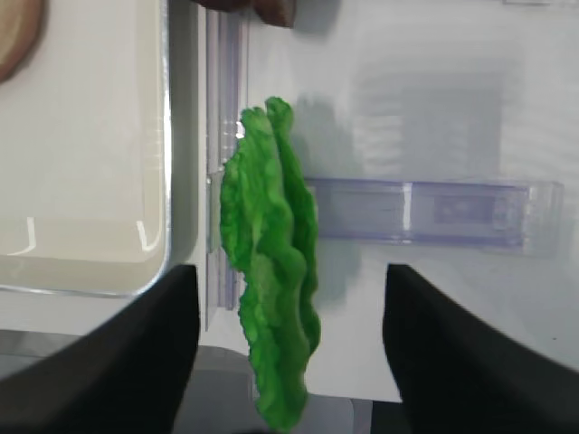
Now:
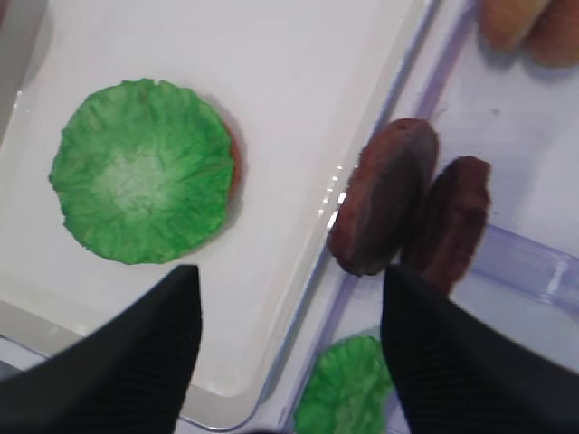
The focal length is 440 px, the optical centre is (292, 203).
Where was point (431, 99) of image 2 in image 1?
out of view
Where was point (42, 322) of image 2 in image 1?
out of view
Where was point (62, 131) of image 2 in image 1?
out of view
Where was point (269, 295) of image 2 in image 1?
[144, 116]
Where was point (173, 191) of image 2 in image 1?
out of view
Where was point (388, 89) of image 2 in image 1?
out of view
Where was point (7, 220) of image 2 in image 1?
out of view
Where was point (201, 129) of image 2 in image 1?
out of view
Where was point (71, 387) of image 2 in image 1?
on the gripper
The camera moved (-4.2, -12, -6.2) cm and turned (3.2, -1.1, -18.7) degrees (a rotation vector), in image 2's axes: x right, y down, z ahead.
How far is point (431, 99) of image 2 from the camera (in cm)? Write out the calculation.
Match in image 1: out of view, so can't triangulate
Depth by eye ~ 28.2 cm
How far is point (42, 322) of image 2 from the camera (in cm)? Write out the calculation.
Match in image 1: out of view, so can't triangulate
Depth by eye ~ 32.9 cm
